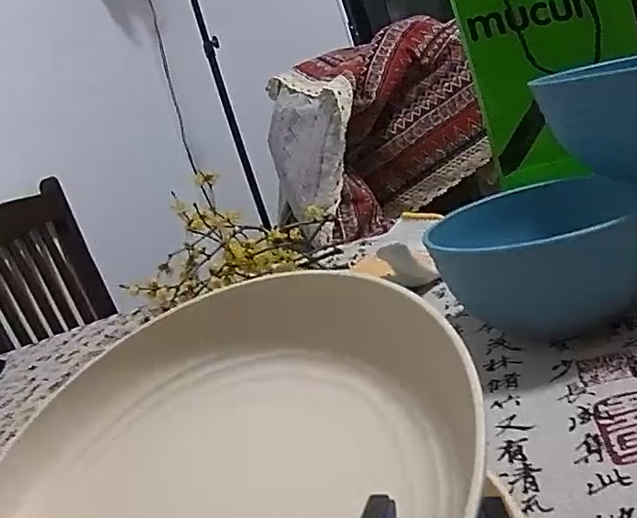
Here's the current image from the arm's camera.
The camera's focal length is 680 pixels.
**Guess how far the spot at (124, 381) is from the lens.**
Relative to the camera, the spot at (124, 381) sits at a depth of 0.239 m.

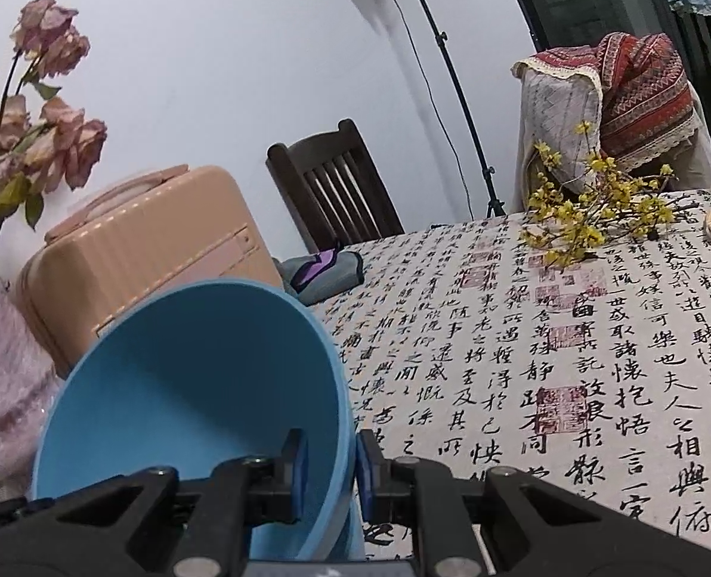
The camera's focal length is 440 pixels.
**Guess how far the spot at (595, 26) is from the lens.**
Relative to the camera, the spot at (595, 26) sits at a depth of 1.515 m.

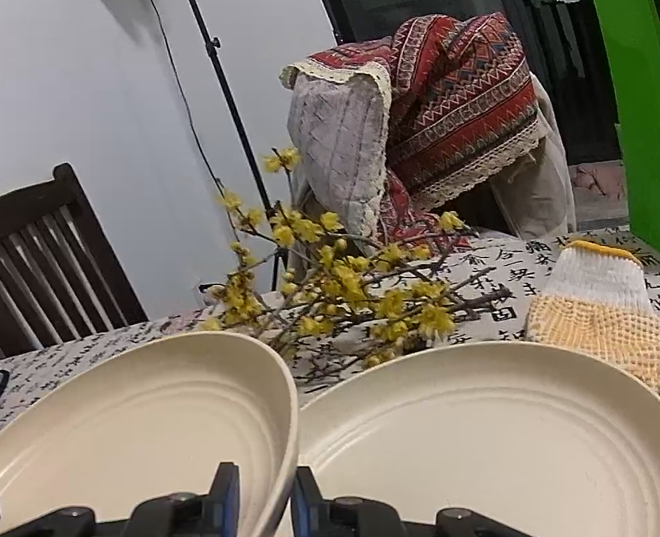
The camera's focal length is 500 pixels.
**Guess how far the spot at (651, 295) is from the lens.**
Relative to the camera, the spot at (651, 295) sits at a depth of 0.312 m.

